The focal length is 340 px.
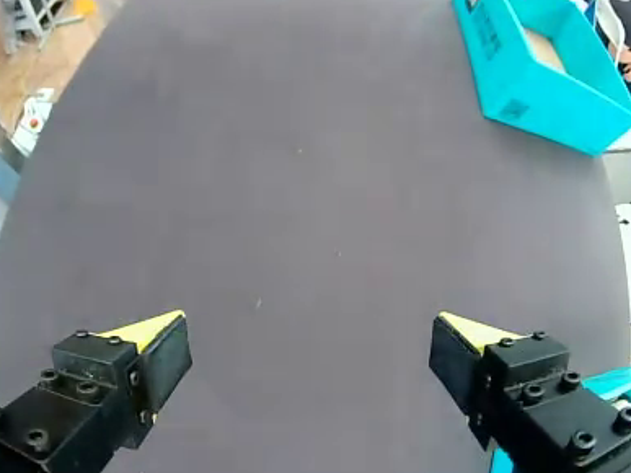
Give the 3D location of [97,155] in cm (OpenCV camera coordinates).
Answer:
(-27.2, -9.2, 35.6)

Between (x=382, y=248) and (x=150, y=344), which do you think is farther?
(x=382, y=248)

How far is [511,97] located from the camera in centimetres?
41.6

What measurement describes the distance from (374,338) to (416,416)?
10.4 cm

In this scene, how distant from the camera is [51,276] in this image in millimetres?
304

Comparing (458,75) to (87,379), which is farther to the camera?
(458,75)

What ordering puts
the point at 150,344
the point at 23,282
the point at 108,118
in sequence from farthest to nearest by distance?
the point at 108,118
the point at 23,282
the point at 150,344

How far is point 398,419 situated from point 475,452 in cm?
12.0

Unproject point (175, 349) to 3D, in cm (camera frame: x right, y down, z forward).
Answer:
(-4.6, 3.9, 10.3)

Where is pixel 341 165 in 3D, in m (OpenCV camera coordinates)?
(0.031, -0.084, 0.404)

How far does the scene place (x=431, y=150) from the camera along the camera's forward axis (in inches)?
17.05

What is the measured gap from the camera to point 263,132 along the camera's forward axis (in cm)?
40.1

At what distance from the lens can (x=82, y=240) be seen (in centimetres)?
32.4

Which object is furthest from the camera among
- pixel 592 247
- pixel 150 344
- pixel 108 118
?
pixel 592 247

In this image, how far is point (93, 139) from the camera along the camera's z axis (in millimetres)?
361

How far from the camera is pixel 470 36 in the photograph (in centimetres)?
50.6

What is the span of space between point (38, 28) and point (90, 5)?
354 mm

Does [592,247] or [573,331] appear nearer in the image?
[573,331]

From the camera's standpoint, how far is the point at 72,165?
34.6cm

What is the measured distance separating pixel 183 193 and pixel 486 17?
555 millimetres

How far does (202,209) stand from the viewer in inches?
14.19

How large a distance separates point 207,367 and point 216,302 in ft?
0.222

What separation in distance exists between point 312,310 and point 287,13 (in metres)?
0.463
